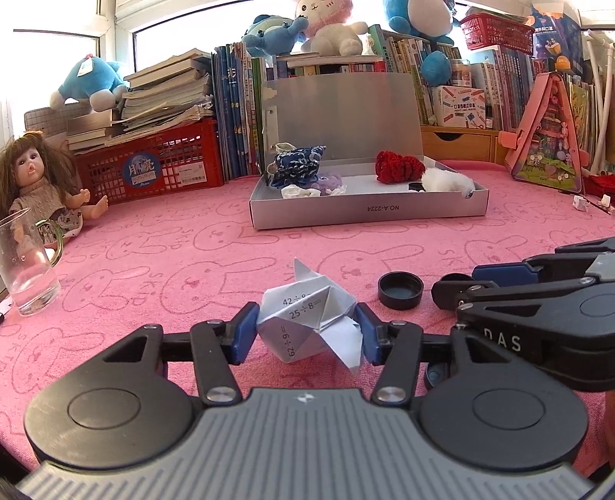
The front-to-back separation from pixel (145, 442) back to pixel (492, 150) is 51.0 centimetres.
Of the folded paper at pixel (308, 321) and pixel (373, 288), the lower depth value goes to the folded paper at pixel (308, 321).
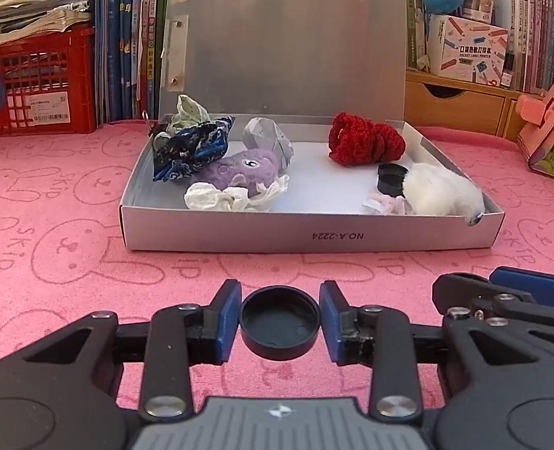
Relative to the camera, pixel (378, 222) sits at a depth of 26.7 centimetres.
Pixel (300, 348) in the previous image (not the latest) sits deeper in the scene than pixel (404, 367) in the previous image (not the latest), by 6.4 centimetres.
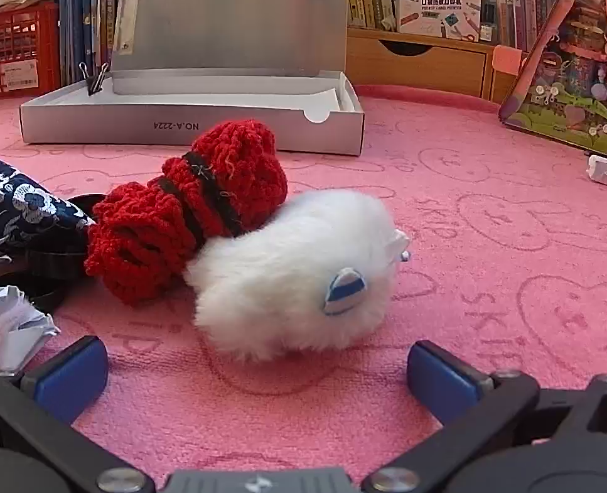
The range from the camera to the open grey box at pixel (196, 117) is 34.5 centimetres.
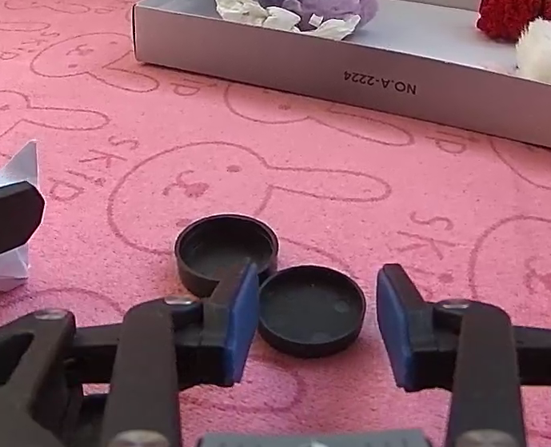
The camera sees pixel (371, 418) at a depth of 15.2 centimetres.
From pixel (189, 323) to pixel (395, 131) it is 19.8 centimetres.
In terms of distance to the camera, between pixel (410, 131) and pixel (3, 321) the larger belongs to pixel (410, 131).
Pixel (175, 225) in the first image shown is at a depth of 37.6 centimetres.
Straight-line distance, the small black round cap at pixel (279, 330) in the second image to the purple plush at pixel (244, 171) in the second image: 18.3 centimetres.
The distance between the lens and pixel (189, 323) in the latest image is 10.4 centimetres.
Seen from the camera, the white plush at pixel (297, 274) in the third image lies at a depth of 14.5 centimetres.
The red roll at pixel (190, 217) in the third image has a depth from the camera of 17.1 centimetres.
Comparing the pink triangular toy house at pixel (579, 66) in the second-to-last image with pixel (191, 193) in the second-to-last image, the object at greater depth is the pink triangular toy house at pixel (579, 66) in the second-to-last image.
